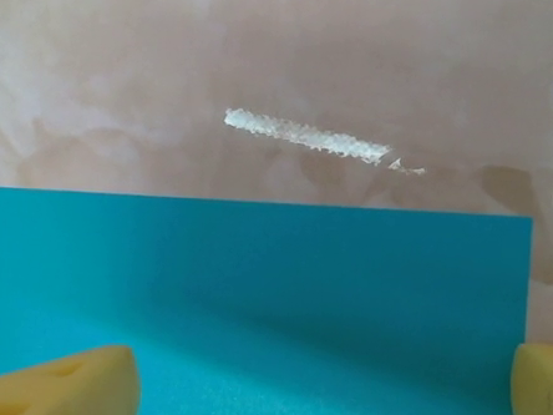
- Is pixel (199, 203) nearer than 6 cm to the camera or not? Answer in JSON.
- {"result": false}
- How long would a straight line from pixel (31, 304) to pixel (123, 160) be, in centimetres? Answer in JSON.
- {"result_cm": 5}
- What's the z-distance of pixel (199, 166) from the camera, in centimetres? Answer in JSON.
- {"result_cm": 11}
- Depth estimate for pixel (123, 160), please. I need it in centimetres. Answer in JSON.
- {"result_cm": 12}
- What's the camera depth reading for pixel (81, 398), in centimetres? Answer in JSON.
- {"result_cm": 8}
